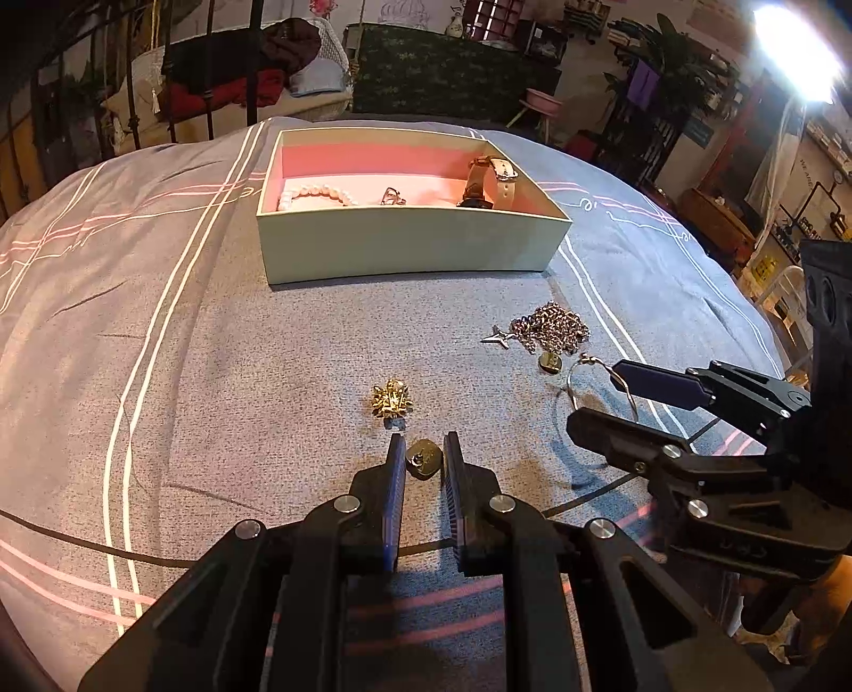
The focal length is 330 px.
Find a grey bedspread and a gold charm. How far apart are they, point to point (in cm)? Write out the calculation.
Grey bedspread: pixel (175, 400), depth ≈ 12.3 cm
Gold charm: pixel (392, 402), depth ≈ 14.0 cm
Gap in the image plane ≈ 10.6 cm
Depth gap = 14.0 − 12.3 = 1.7 cm
Total distance = √(gap in the image plane² + depth gap²) = √(10.6² + 1.7²) = 10.7 cm
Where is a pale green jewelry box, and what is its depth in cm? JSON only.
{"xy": [324, 239], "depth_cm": 15.9}
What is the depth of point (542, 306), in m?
0.208
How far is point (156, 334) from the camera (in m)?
0.146
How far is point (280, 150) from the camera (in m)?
0.210
